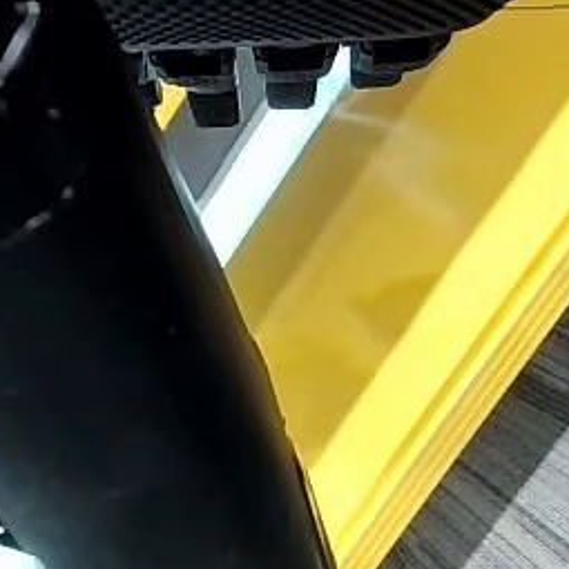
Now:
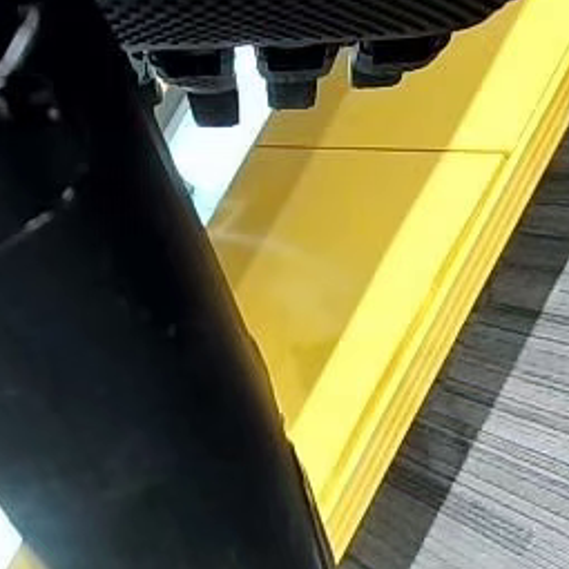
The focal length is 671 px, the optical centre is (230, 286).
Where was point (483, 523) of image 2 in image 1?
out of view
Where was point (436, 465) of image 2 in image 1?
out of view
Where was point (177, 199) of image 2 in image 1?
on the gripper
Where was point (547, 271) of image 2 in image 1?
out of view
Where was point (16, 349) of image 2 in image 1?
on the gripper
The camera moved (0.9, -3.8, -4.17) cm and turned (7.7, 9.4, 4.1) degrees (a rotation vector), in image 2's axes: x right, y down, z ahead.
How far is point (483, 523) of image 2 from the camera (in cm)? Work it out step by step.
In image 1: out of view, so can't triangulate
Depth by eye ≈ 72.1 cm
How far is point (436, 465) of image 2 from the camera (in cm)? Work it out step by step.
In image 1: out of view, so can't triangulate
Depth by eye ≈ 79.2 cm
